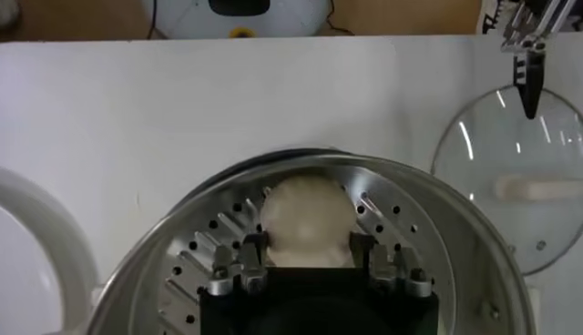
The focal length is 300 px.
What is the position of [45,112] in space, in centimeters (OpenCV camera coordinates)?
(-28.5, -6.4, 33.7)

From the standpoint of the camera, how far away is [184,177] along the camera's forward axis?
1.208 feet

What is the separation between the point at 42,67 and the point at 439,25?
122.4 cm

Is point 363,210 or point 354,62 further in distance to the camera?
point 354,62

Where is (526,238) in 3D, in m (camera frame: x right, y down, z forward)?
(0.352, 0.105, 0.449)

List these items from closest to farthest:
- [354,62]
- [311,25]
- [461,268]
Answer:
[461,268] < [354,62] < [311,25]

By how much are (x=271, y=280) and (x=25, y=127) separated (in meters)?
0.36

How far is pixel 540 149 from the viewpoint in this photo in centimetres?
44.5

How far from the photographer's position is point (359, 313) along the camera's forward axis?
127 mm

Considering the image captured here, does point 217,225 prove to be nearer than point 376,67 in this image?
Yes

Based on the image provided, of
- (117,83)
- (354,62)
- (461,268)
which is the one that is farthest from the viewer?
(354,62)

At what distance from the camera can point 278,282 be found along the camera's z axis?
0.15m

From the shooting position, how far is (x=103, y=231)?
35.5 cm

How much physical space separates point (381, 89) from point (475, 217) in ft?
0.84

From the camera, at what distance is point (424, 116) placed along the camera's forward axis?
42.0 cm

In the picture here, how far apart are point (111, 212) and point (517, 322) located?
1.341ft

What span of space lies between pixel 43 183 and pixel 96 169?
0.191 ft

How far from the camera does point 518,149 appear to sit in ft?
1.45

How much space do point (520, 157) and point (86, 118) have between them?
59.0 cm

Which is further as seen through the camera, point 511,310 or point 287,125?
point 287,125

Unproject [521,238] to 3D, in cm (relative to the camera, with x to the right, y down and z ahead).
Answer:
(34.4, 10.6, 44.8)

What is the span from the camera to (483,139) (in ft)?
1.42

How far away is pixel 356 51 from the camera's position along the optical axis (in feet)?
1.31
